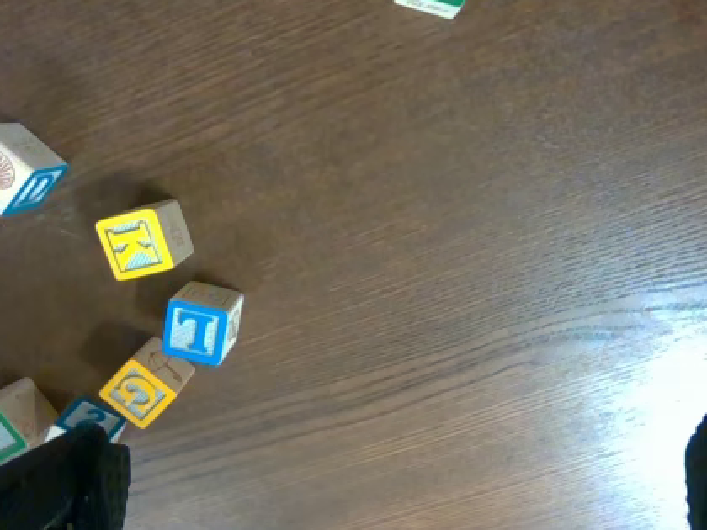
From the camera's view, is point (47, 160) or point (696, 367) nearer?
point (47, 160)

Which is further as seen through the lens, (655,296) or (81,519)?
(655,296)

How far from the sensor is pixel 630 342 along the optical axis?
0.30 m

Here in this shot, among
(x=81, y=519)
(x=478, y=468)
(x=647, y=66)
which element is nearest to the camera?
(x=81, y=519)

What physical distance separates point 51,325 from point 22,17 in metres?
0.16

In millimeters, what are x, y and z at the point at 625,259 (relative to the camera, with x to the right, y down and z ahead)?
(147, -3, 286)

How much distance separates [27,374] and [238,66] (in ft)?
0.71

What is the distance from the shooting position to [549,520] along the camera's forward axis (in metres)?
0.33

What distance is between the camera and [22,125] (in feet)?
0.94

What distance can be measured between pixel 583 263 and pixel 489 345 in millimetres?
68

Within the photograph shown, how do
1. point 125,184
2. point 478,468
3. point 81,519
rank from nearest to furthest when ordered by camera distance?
point 81,519 → point 125,184 → point 478,468

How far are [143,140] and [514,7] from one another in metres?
0.20

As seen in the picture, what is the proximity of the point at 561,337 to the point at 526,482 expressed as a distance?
0.10 m

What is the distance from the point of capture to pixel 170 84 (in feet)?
0.90

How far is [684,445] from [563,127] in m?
0.20

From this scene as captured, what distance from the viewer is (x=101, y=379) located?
32.3 centimetres

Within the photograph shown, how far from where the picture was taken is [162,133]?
282 mm

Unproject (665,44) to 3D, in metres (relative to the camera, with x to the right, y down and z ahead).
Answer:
(0.153, -0.108, 0.256)

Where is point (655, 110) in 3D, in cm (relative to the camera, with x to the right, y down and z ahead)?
(15.2, -7.8, 26.5)

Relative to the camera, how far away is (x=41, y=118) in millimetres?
284

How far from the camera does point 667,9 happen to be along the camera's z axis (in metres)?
0.25

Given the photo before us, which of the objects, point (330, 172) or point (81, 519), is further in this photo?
point (330, 172)

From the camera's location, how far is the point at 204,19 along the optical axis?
0.27m
